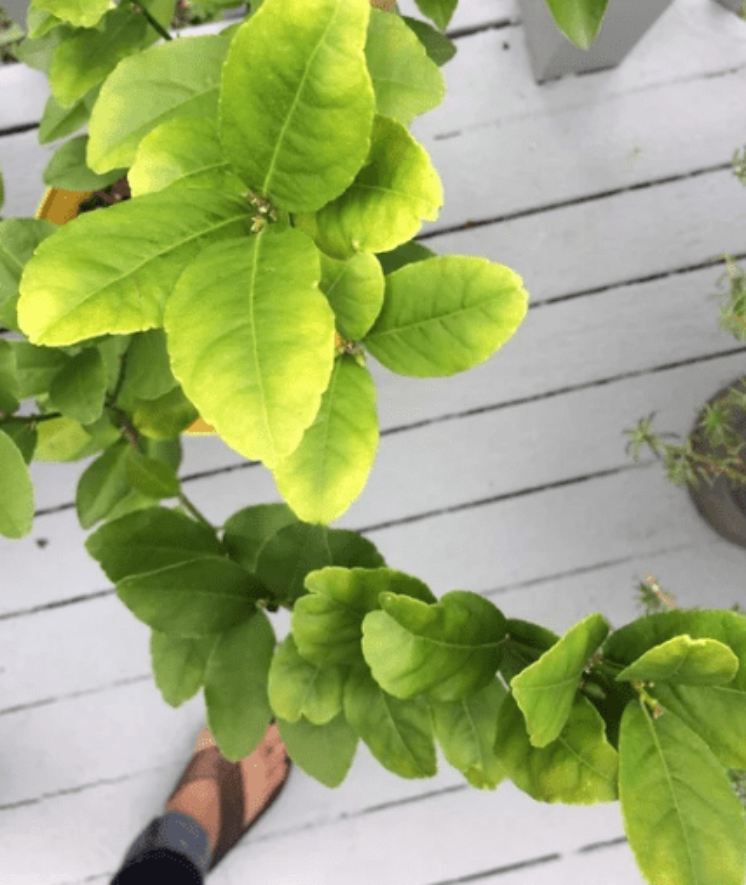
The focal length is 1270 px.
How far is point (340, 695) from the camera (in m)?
1.043
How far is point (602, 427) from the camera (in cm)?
149.8
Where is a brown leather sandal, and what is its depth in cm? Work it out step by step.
Position in the image: (227, 795)
Endpoints: (213, 746), (239, 838)
Size in pixels = sqrt((239 - 213)^2 + (838 - 746)^2) = 96 px
Actual size ≈ 12.1 cm
Distance from the camera = focal length * actual size / size in pixels = 1270 * 12.1 / 96 = 160.1 cm
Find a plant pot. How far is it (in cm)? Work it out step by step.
Position in the image: (65, 213)
Endpoints: (56, 189), (204, 432)
Size in pixels = sqrt((204 - 56)^2 + (432 - 189)^2) = 285 px
Actual size ≈ 28.3 cm
Distance from the camera = focal length * actual size / size in pixels = 1270 * 28.3 / 285 = 126.1 cm
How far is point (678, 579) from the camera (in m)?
1.539
